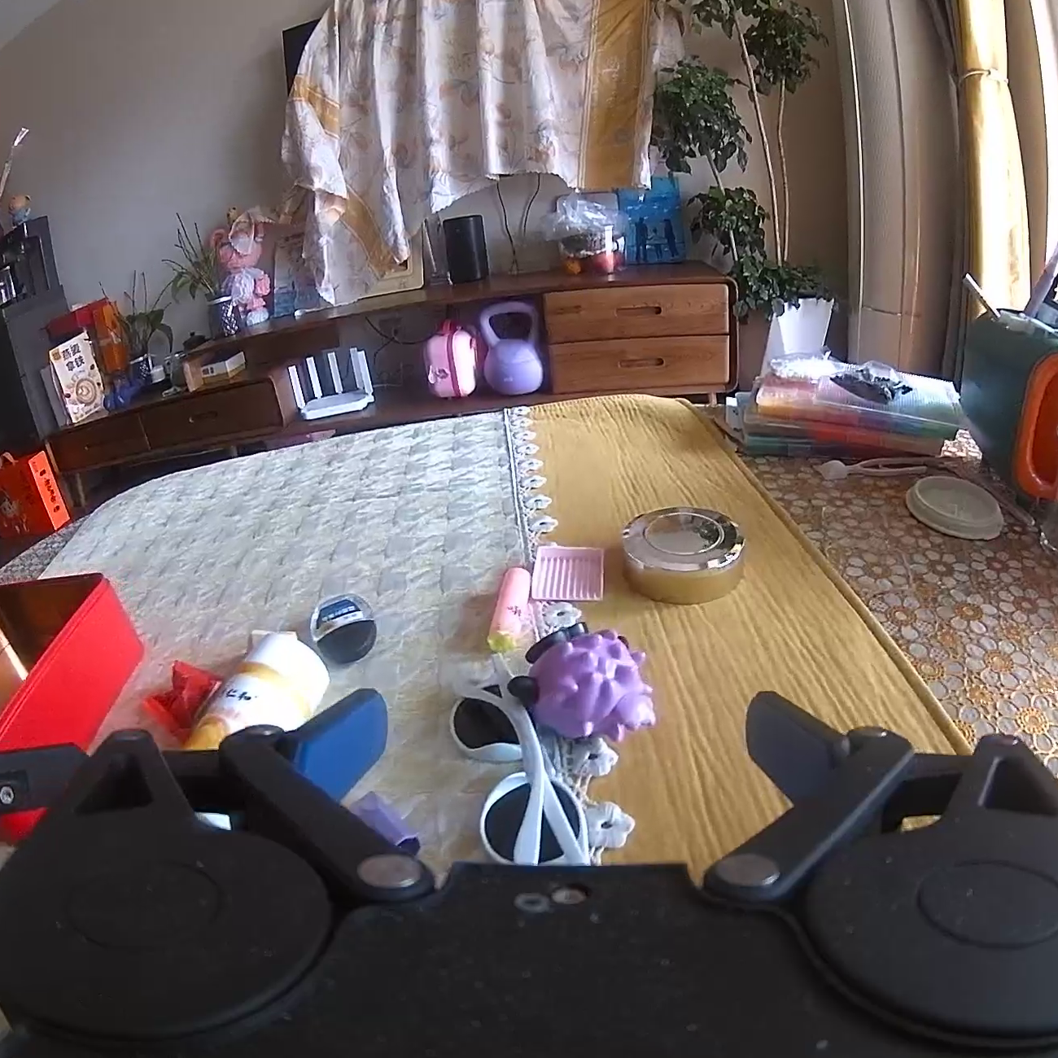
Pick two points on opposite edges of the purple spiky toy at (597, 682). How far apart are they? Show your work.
Real span: about 4.5 cm
Opposite edges: (534, 690), (641, 678)
Span in pixels = sqrt((641 - 534)^2 + (690 - 678)^2) = 108 px
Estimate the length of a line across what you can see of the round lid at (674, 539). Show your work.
Real span: about 7.3 cm
Opposite edges: (622, 539), (743, 539)
Span in pixels = 743 - 622 = 121 px
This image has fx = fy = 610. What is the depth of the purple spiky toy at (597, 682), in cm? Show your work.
Distance from the camera = focal length * real span / span in pixels = 610 * 4.5 / 108 = 25.4 cm
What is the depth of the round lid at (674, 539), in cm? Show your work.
Distance from the camera = focal length * real span / span in pixels = 610 * 7.3 / 121 = 36.8 cm
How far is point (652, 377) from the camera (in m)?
1.614
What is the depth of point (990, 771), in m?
0.069
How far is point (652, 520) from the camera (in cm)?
37.9
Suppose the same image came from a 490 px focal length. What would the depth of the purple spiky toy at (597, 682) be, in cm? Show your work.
Distance from the camera = focal length * real span / span in pixels = 490 * 4.5 / 108 = 20.4 cm
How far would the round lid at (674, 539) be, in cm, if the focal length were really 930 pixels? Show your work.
Distance from the camera = focal length * real span / span in pixels = 930 * 7.3 / 121 = 56.1 cm
